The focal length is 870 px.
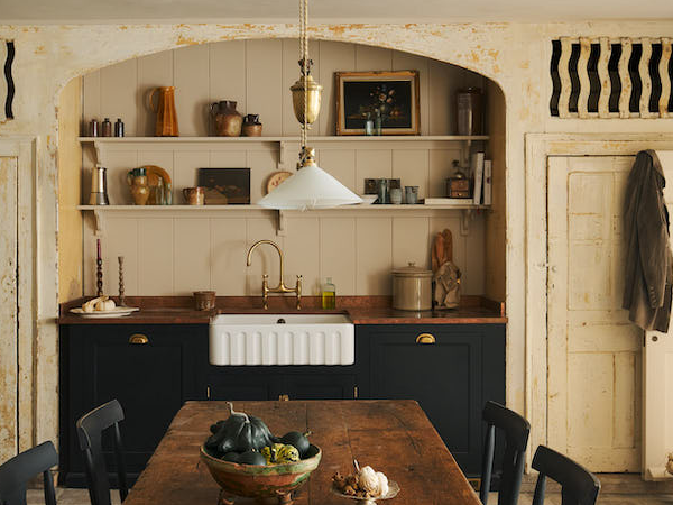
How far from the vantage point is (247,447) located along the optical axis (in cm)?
233

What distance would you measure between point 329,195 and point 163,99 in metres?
3.25

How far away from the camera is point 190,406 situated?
3669mm

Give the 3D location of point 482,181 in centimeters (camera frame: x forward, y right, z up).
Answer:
(570, 95, 46)

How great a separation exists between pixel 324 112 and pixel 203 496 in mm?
3868

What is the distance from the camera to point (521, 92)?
5.41 metres

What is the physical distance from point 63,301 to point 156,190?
947mm

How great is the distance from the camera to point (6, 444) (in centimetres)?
522

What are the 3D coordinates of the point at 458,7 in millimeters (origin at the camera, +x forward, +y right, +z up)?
(5048, 698, 1417)

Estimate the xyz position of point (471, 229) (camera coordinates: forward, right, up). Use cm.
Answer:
(599, 92, 16)

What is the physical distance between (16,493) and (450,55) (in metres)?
3.90

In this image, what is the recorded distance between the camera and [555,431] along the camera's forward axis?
5430mm

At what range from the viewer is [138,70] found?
5833 mm

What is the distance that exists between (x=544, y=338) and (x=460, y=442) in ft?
2.70

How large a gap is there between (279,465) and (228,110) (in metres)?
3.76

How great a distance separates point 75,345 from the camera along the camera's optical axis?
5.18 m

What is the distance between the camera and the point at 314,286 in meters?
5.93

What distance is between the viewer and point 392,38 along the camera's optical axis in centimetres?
535
